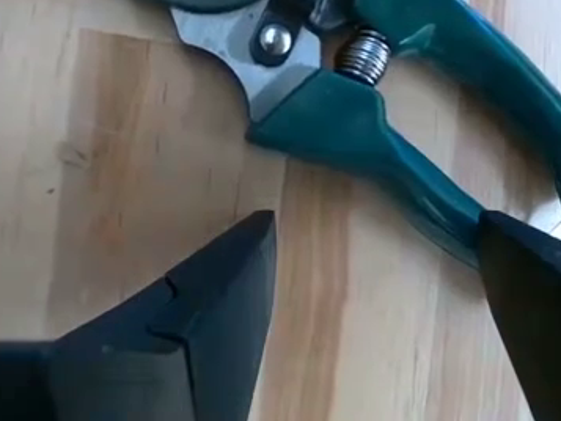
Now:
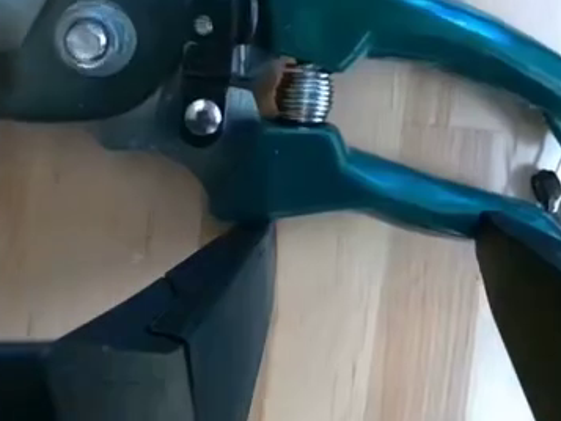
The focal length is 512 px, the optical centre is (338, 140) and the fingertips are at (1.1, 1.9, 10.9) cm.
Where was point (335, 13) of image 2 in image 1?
out of view
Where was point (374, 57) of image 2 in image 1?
[430, 58]
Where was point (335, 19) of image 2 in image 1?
[406, 1]
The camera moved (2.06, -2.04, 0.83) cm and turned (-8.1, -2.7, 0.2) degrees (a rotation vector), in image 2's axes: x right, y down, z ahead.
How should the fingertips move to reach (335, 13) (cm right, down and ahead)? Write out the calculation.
Same point in image 1: out of view, so can't triangulate
Estimated depth ≈ 9.2 cm
Right of the camera = (x - centre x) × depth / focal length = (335 - 338) × 9.2 / 512 = -0.1 cm
Down from the camera = (y - centre y) × depth / focal length = (13 - 140) × 9.2 / 512 = -2.3 cm
From the fingertips = (right, down, depth) - fingertips = (-0.1, -2.3, 9.2) - (1.1, 1.9, 10.9) = (-1.2, -4.2, -1.7) cm
Between the fingers? no
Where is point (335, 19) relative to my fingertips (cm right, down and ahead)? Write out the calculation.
Same point in image 1: (406, 1)
Lens distortion: small
With the camera's turn undone = (406, 1) rotated by (8.1, 2.7, -0.2) degrees = (434, -82)
Shift in y = -82 - 19 = -101 px
Pixels from centre = -82 - 140 = -222 px
Depth = (focal length × move down - pixels from centre × move ahead) / shift = (512 × (-2.04) - (-222) × 0.83) / (-101) = (-1044.48 - (-184.26)) / (-101) = -860.22 / (-101) = 8.5 cm
Right of the camera = (x - centre x) × depth / focal length = (335 - 338) × 8.5 / 512 = 0.0 cm
Down from the camera = (y - centre y) × depth / focal length = (19 - 140) × 8.5 / 512 = -2.0 cm
From the fingertips = (right, down, depth) - fingertips = (0.0, -2.0, 8.5) - (1.1, 1.9, 10.9) = (-1.1, -3.9, -2.4) cm
Between the fingers? no
